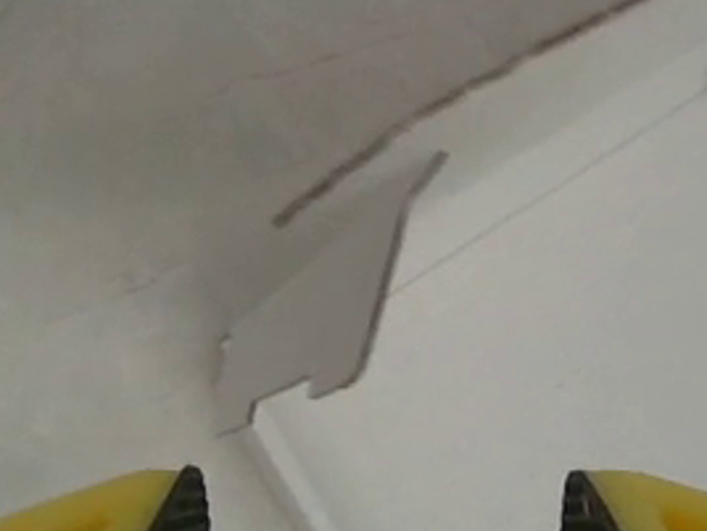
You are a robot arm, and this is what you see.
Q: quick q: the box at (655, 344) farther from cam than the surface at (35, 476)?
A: yes
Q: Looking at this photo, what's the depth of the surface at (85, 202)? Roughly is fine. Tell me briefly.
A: Maybe 26cm.
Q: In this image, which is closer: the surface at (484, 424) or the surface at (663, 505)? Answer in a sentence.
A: Pretty sure it's the surface at (663, 505).
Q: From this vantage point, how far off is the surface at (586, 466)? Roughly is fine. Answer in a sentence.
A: The surface at (586, 466) sits about 29cm away.
